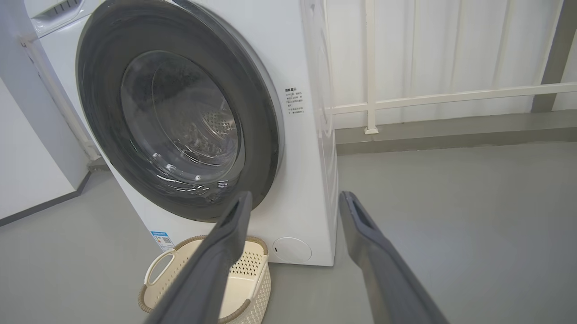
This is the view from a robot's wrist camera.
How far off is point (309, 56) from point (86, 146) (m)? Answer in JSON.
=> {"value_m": 1.615}
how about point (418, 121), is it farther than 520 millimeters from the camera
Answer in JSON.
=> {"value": true}
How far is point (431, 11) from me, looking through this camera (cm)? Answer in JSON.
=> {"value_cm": 91.4}
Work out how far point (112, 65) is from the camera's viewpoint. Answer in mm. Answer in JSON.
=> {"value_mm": 409}
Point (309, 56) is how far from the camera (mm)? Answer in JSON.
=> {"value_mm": 363}
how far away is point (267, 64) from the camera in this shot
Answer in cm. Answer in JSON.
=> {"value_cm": 37.0}
